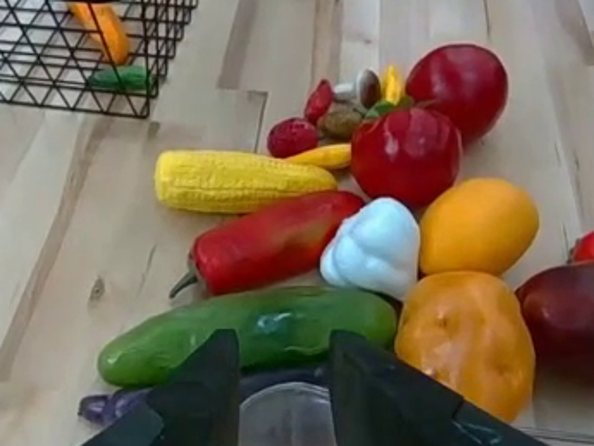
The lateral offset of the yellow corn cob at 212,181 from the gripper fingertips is 0.025 m left.
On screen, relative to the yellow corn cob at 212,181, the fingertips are lower.
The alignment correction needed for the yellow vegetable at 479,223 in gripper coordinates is 0.125 m right and 0.033 m down.
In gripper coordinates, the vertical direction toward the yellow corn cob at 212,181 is down.
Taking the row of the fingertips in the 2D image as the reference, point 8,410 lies below it.
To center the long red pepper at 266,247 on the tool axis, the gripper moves 0.008 m right and 0.054 m down.
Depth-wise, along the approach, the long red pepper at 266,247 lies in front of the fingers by 0.217 m.
